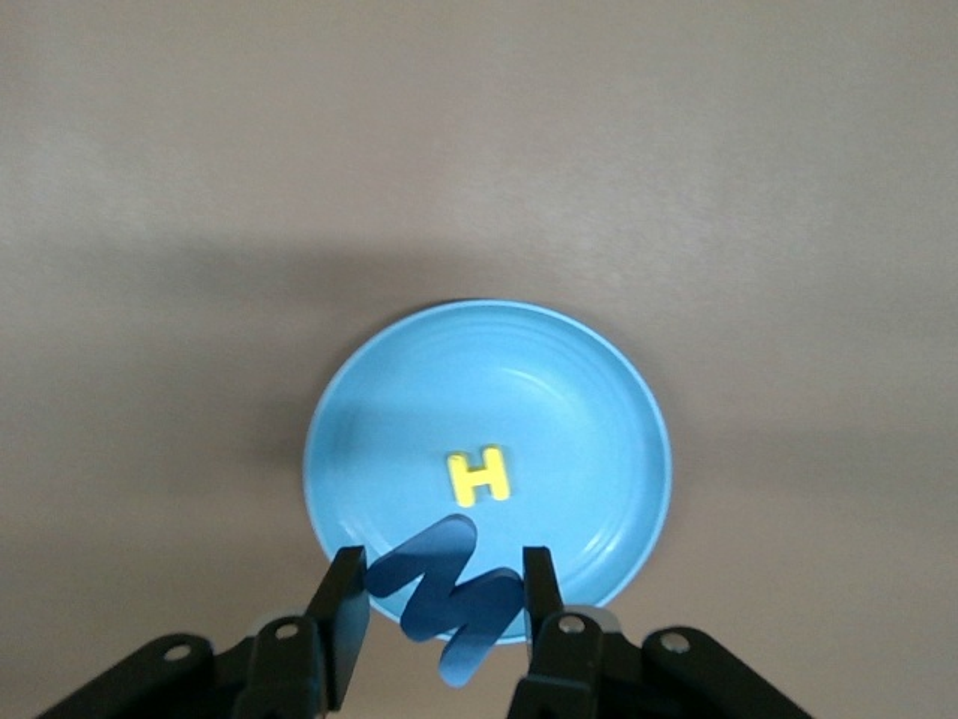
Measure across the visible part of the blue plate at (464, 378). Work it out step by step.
Physical size ≈ 19.2 cm
Edge pixels: (318, 408), (670, 477)
Size in pixels = sqrt((670 - 318)^2 + (477 - 408)^2) = 359 px
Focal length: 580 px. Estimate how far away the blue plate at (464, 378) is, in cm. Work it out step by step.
Distance from the camera = focal length * physical size / size in pixels = 580 * 19.2 / 359 = 31.0 cm
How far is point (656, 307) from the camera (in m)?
0.322
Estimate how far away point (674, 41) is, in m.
0.297
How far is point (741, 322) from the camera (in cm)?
32.3
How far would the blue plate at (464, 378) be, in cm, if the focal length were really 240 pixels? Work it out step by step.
Distance from the camera = focal length * physical size / size in pixels = 240 * 19.2 / 359 = 12.8 cm
